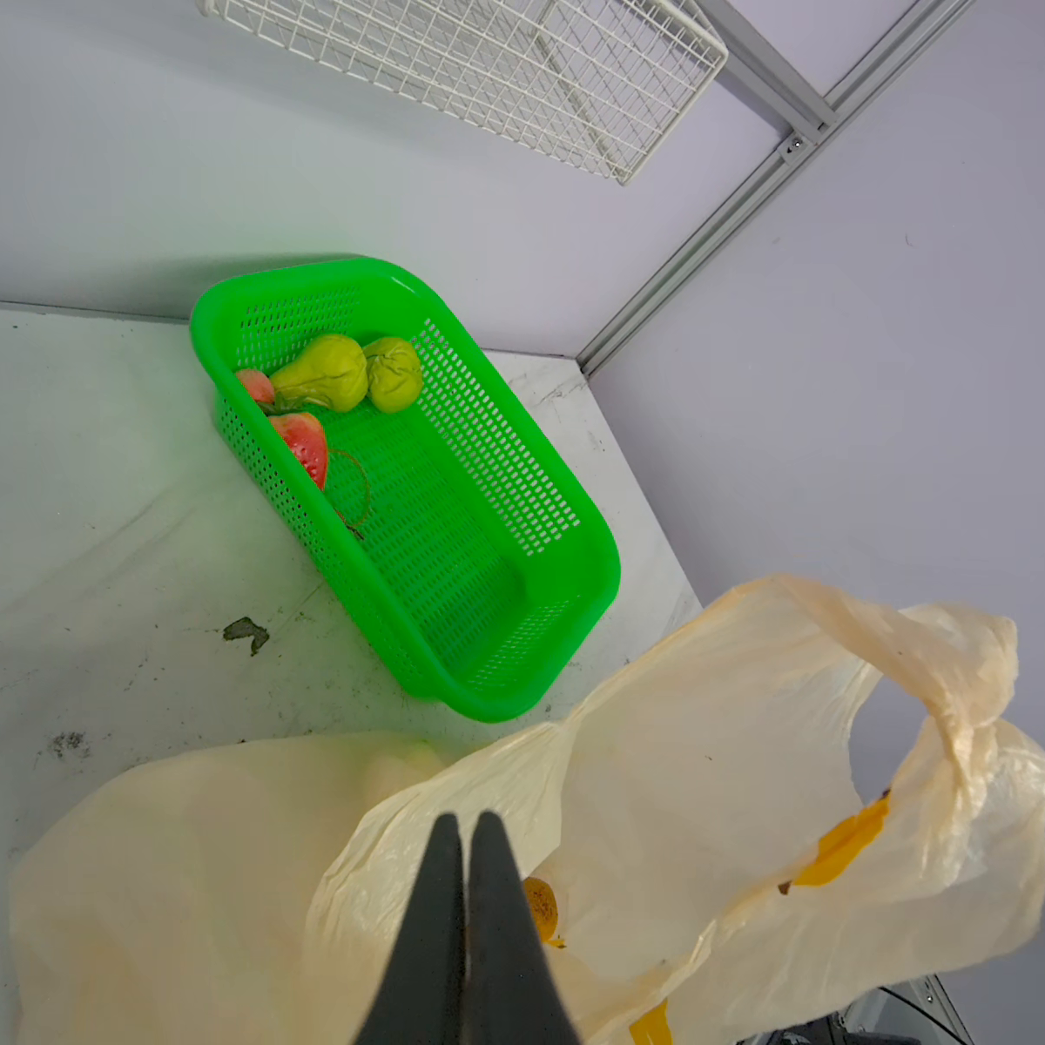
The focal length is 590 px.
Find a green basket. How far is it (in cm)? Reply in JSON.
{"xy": [472, 571], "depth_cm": 57.6}
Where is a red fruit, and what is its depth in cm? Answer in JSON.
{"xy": [309, 437], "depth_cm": 47.4}
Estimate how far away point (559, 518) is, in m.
0.587
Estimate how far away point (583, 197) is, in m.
0.633
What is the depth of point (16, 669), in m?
0.346
